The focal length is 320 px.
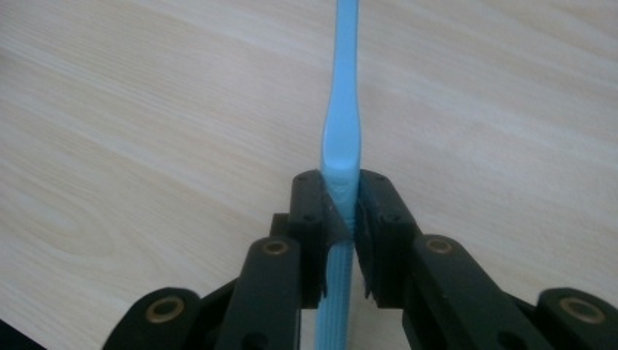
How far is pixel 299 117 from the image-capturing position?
0.158 m

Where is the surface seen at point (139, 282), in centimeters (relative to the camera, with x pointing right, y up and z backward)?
(-8.8, -5.6, -16.5)

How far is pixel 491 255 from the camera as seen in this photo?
13.9 centimetres

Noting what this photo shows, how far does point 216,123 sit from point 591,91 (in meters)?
0.174

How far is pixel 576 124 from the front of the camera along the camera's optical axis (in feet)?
0.451

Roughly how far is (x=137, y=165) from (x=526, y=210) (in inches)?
7.56

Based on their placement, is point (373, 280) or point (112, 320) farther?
point (112, 320)

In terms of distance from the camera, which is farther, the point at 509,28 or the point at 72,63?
the point at 72,63

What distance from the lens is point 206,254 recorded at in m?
0.160

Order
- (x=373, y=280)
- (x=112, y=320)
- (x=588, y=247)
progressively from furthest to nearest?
(x=112, y=320) → (x=588, y=247) → (x=373, y=280)

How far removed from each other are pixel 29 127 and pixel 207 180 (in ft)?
0.380

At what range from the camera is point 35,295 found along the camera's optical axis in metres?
0.174

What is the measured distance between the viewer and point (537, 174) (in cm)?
13.9

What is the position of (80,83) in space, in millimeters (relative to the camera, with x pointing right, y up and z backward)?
(-130, 52, -179)

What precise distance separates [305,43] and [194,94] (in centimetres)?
6.4

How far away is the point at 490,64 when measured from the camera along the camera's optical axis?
14.5 centimetres

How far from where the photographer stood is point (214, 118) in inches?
6.49

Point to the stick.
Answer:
[340,110]
